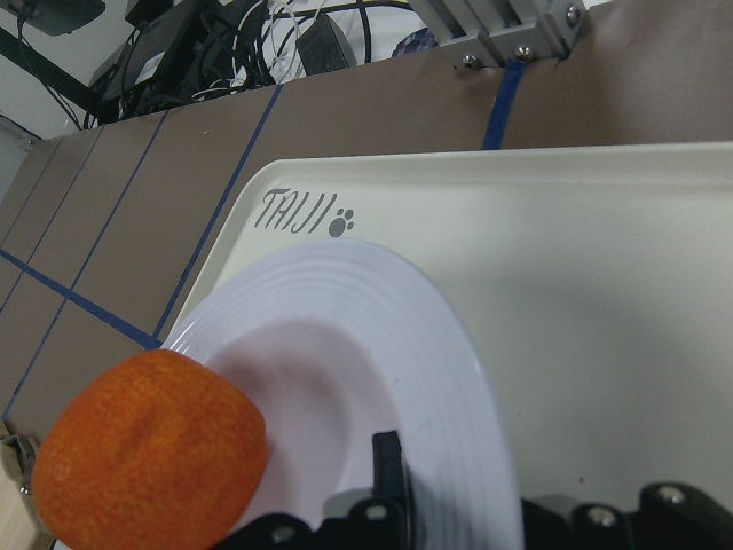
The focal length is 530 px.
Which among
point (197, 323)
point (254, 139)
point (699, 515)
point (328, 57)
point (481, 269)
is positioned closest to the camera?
point (699, 515)

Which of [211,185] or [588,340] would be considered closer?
[588,340]

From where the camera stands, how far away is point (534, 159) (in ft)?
0.74

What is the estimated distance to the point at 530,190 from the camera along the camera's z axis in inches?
9.02

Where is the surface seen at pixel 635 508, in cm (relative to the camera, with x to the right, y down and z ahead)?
(7.7, 7.0, 15.5)

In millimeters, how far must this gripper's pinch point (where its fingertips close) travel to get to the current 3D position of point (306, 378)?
44

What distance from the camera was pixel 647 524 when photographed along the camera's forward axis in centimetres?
10.6

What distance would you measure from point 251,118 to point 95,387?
1.114ft

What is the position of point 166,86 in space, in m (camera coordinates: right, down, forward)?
(-0.309, -0.276, 0.789)

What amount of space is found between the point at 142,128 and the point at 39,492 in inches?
23.27

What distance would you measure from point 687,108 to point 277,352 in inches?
6.97

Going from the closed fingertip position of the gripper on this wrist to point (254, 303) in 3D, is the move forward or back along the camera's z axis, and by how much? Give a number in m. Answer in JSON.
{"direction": "forward", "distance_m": 0.027}

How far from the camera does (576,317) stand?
19.2 centimetres

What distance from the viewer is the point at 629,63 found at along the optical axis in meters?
0.23

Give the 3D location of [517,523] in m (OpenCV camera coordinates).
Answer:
(0.029, 0.051, 0.107)

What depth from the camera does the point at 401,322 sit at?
137 mm

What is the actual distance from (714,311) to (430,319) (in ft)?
0.32

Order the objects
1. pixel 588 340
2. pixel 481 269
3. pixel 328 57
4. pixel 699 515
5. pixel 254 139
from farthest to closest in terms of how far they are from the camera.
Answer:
pixel 328 57 → pixel 254 139 → pixel 481 269 → pixel 588 340 → pixel 699 515

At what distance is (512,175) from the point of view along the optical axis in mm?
238

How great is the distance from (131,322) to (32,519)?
157mm

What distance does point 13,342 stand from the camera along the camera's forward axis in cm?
63.8

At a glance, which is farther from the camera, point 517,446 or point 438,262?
point 438,262

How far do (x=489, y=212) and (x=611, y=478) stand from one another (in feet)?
0.39

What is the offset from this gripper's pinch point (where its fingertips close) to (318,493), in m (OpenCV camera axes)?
(-0.028, 0.012, 0.011)

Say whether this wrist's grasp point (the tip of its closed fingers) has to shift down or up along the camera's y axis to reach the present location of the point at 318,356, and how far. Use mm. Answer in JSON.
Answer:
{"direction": "up", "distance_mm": 33}

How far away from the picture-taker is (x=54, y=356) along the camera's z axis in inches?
20.70

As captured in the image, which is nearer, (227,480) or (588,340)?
(227,480)
